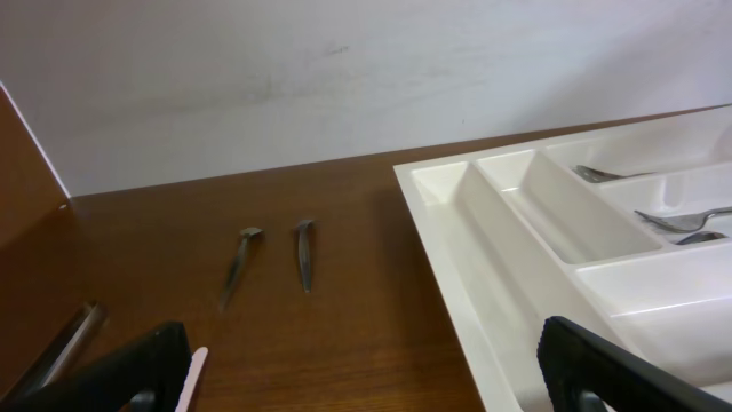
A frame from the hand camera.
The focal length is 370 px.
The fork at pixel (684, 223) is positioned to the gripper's right.
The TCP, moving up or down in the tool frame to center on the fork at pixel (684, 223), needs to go 10.0 cm down.
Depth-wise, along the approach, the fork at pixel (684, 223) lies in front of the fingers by 24.5 cm.
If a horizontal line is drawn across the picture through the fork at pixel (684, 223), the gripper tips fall below it.
